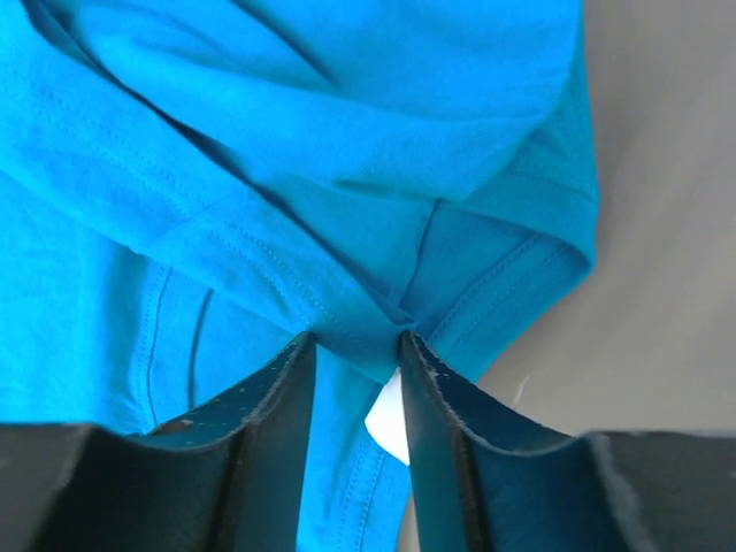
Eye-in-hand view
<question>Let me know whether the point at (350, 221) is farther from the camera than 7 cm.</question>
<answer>yep</answer>
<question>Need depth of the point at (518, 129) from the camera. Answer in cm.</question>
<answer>about 10.7 cm</answer>
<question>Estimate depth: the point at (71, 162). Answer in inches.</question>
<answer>about 5.4 in</answer>
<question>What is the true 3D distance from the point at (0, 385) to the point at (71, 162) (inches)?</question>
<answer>about 4.4 in</answer>
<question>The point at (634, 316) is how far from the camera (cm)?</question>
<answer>about 14.7 cm</answer>
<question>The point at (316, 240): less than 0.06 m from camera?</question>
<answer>nope</answer>
